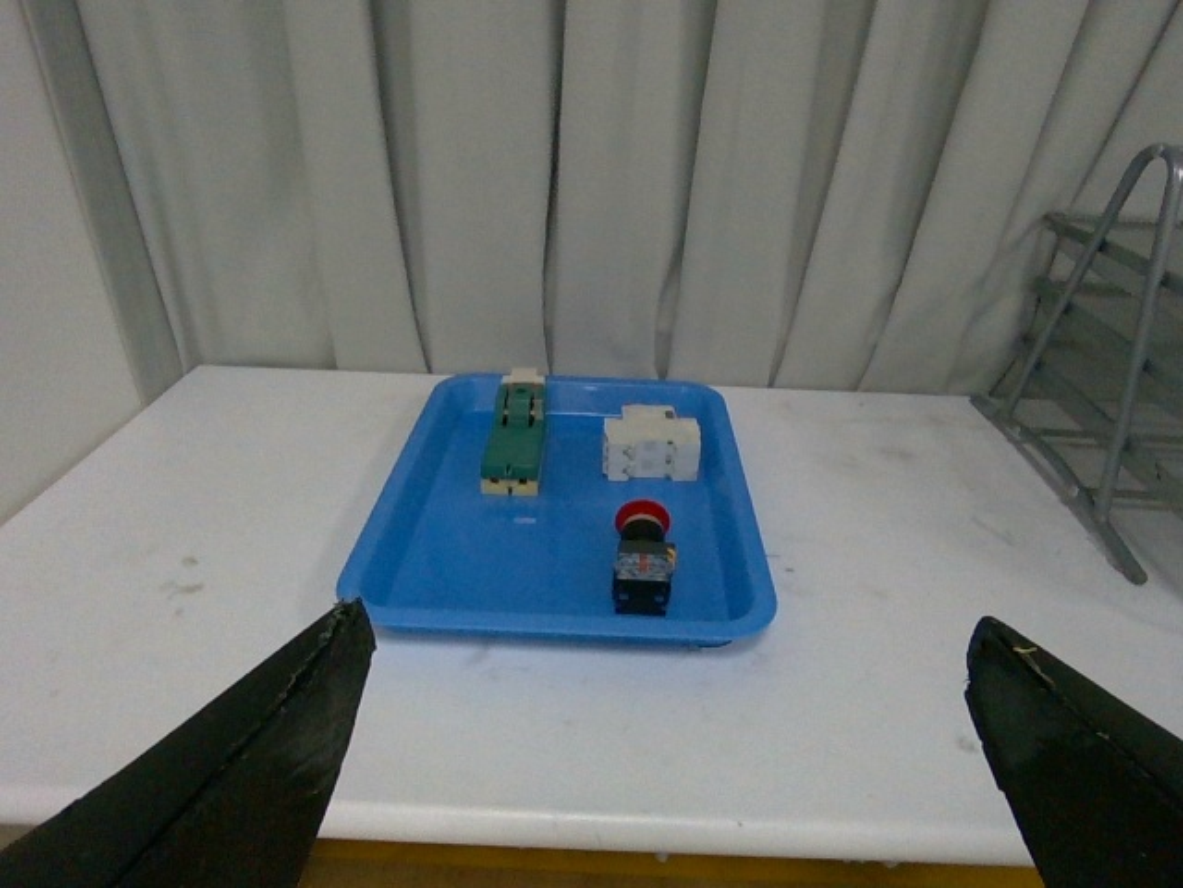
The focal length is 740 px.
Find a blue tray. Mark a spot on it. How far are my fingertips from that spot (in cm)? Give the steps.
Where the fingertips would meet: pixel (655, 610), depth: about 10.2 cm
Blue tray: pixel (446, 554), depth: about 51.4 cm
Forward = object depth - fingertip depth = 51.4 - 10.2 = 41.2 cm
Right of the fingertips: about -10.9 cm
Down from the fingertips: about 4.8 cm
Total distance = sqrt(forward^2 + right^2 + down^2) = sqrt(41.2^2 + (-10.9)^2 + 4.8^2) = 42.9 cm
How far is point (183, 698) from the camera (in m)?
0.404
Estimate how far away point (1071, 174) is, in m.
0.610
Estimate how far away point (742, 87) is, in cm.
57.6
